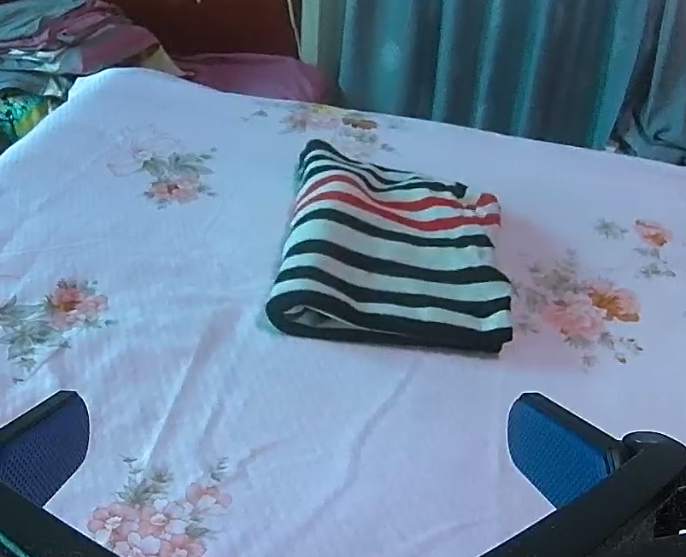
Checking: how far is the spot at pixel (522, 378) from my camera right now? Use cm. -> Approximately 52.3 cm
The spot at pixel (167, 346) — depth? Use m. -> Approximately 0.512 m
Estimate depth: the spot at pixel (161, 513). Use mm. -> Approximately 384 mm
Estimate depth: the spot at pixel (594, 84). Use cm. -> Approximately 173.3 cm
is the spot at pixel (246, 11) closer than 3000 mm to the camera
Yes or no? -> Yes
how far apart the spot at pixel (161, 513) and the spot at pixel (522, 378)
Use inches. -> Approximately 12.1 in
